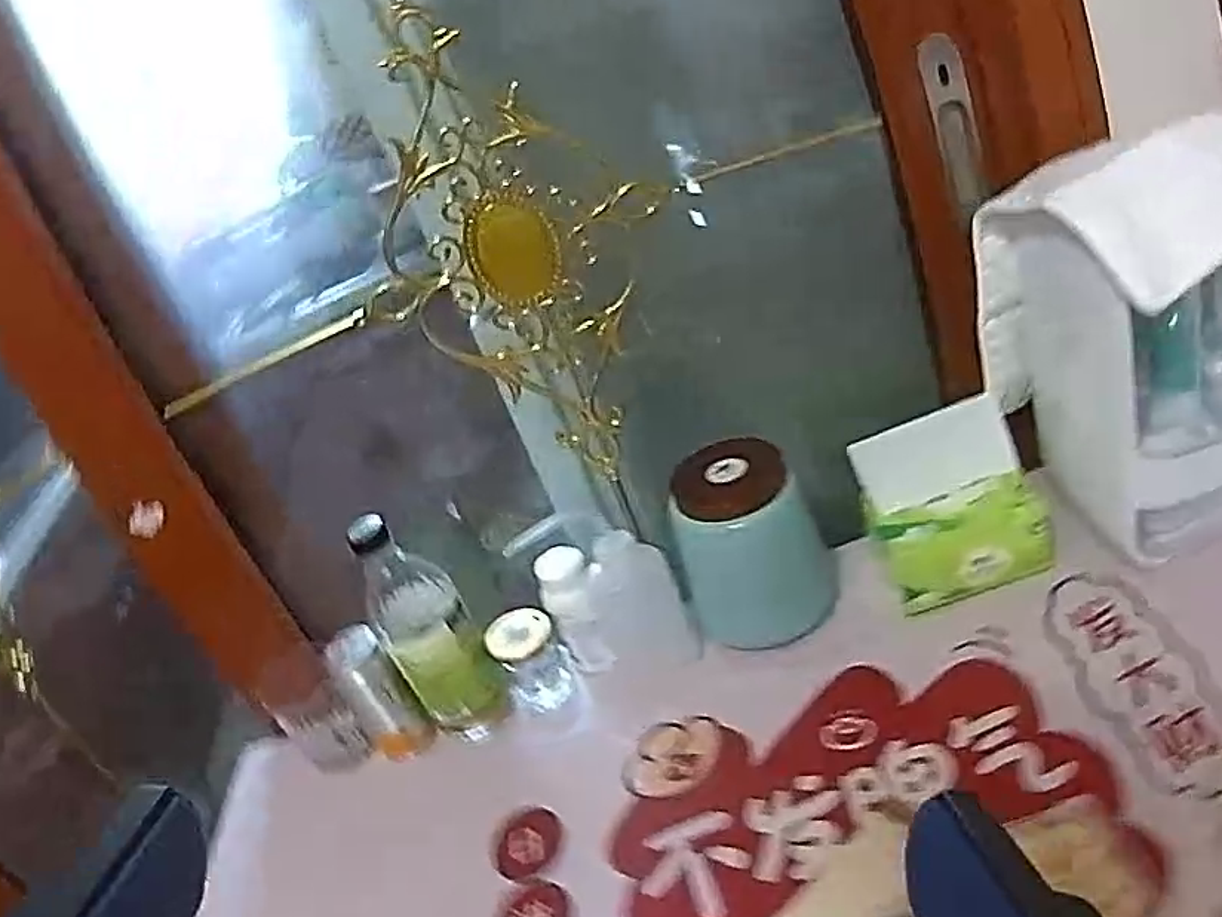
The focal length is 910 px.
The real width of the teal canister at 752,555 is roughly 0.10 meters.
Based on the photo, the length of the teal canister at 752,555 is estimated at 0.16 meters.
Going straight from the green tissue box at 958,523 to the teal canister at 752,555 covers 0.16 meters.
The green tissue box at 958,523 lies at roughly 0.62 meters from the camera.
